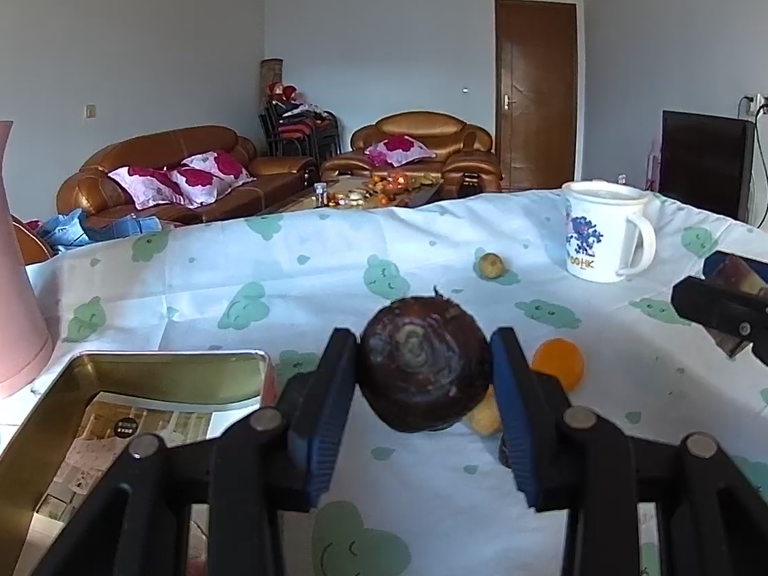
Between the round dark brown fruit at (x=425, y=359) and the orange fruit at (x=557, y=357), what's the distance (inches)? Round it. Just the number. 7
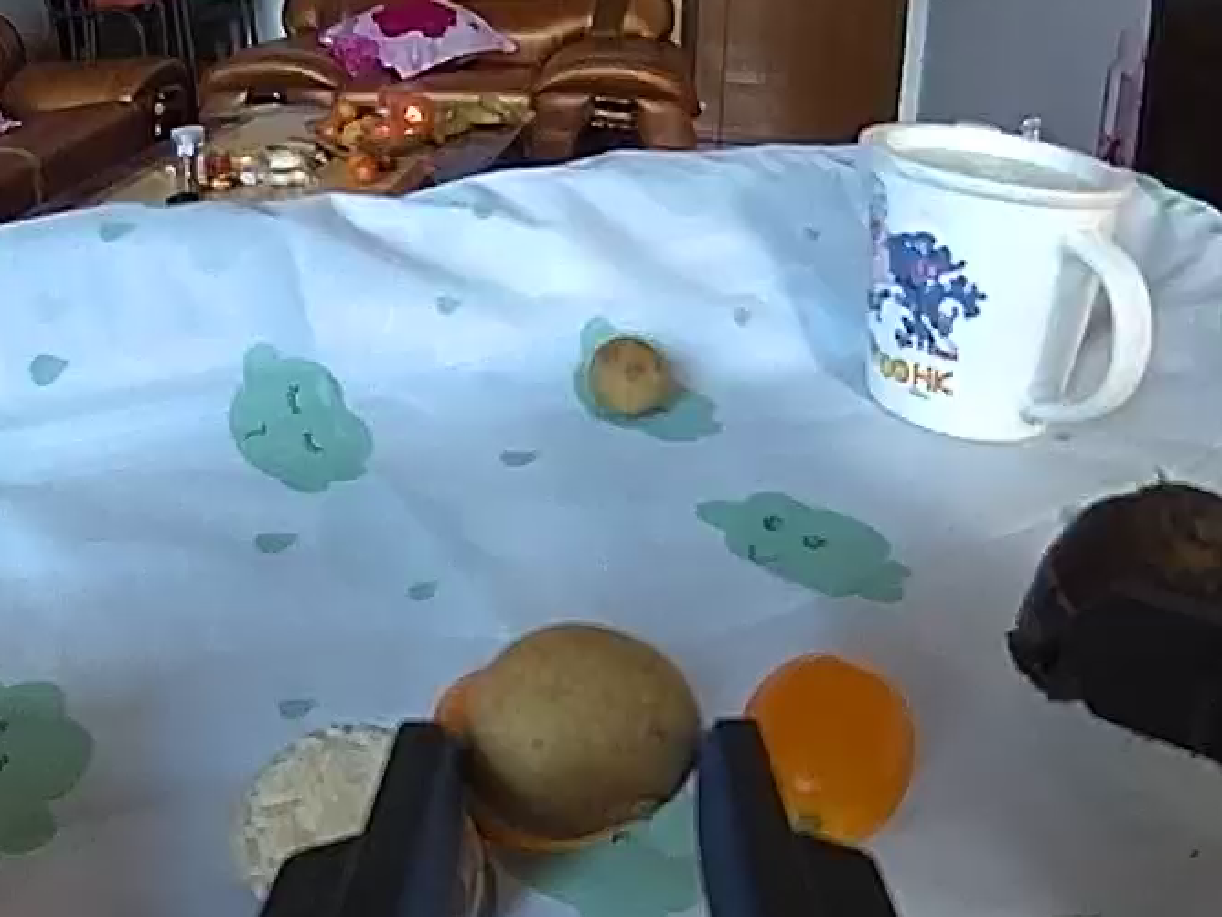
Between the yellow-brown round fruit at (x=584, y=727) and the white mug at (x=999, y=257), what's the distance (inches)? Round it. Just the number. 11
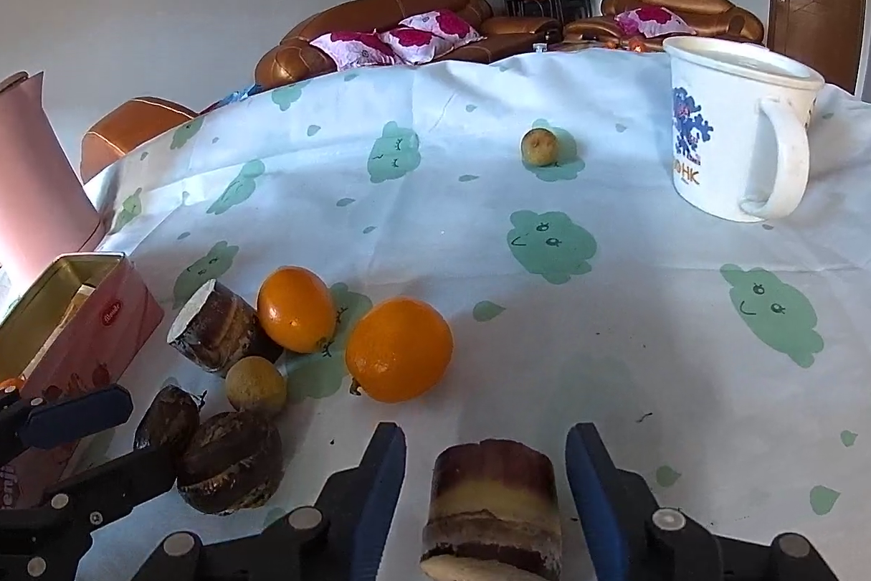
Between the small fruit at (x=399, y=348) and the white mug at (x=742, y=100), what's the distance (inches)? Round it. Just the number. 8
